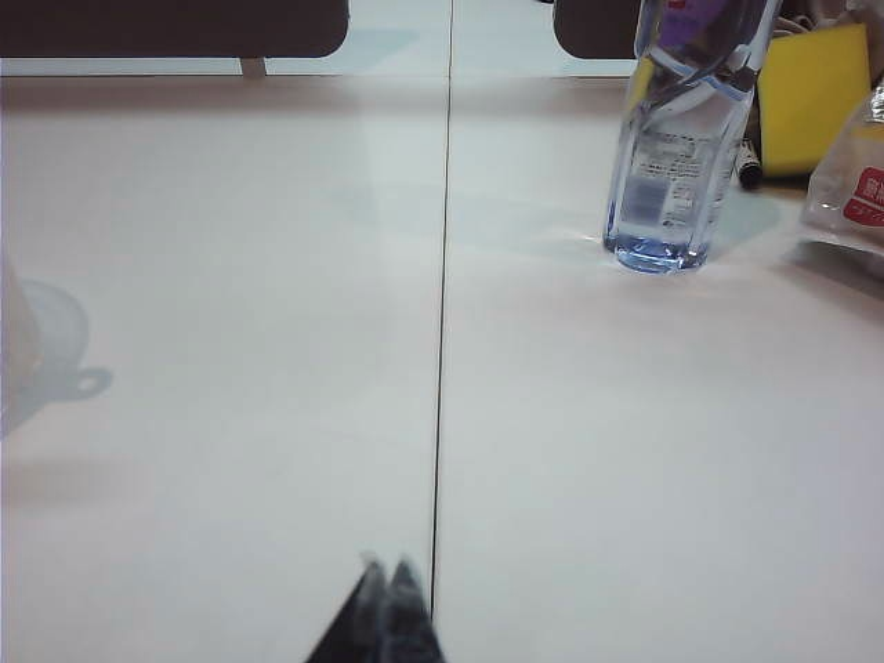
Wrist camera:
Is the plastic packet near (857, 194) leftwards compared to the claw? No.
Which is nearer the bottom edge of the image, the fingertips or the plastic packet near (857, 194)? The fingertips.
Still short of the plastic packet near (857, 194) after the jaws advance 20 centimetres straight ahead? Yes.
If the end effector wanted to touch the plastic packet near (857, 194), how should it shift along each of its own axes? 22.6 centimetres right, 3.6 centimetres down and 27.6 centimetres forward.
